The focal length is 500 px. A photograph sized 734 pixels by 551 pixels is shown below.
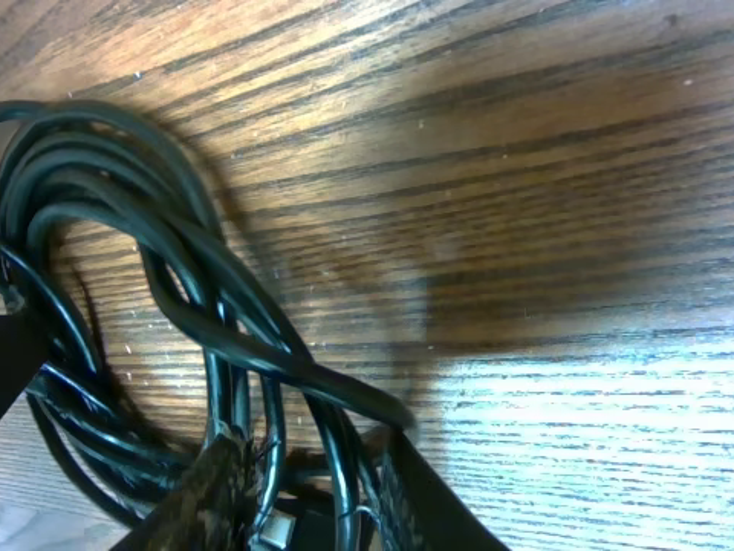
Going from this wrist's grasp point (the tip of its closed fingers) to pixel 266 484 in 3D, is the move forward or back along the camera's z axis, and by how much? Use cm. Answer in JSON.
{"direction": "forward", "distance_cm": 3.2}

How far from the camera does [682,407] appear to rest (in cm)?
9.7

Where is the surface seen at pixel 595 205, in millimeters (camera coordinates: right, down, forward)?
(39, -12, 89)

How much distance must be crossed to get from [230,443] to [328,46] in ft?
0.24

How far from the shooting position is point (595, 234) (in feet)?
0.30

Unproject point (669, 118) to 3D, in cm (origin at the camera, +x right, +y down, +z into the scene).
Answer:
(4.7, -2.4, 8.1)

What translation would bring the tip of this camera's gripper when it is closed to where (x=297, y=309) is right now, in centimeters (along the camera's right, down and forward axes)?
(-0.9, -2.6, 2.5)

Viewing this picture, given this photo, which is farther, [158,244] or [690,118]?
[158,244]

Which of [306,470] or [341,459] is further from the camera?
[306,470]

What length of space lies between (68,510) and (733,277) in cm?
24.5

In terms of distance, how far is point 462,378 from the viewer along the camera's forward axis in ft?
0.36

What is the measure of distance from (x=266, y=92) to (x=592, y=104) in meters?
0.06

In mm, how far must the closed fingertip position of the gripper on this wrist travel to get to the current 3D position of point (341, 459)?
13

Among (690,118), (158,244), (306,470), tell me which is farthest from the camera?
(306,470)

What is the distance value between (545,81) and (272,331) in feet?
0.22

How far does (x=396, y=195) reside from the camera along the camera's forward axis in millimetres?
100

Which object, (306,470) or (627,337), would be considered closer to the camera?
(627,337)

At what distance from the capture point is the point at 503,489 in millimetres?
118

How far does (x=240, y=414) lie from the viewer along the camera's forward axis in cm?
12.0

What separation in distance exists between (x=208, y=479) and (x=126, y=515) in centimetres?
12.8

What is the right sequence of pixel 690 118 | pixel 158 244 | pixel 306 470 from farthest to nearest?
pixel 306 470 > pixel 158 244 > pixel 690 118

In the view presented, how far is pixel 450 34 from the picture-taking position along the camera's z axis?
8.6 cm

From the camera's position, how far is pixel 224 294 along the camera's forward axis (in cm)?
10.2

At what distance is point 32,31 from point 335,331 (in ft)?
0.35

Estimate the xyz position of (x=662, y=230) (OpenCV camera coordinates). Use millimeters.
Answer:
(49, -8, 87)

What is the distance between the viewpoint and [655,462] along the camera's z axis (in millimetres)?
103

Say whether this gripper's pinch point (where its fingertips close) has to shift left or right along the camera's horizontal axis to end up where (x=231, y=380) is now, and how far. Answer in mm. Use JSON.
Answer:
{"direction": "left", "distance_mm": 24}
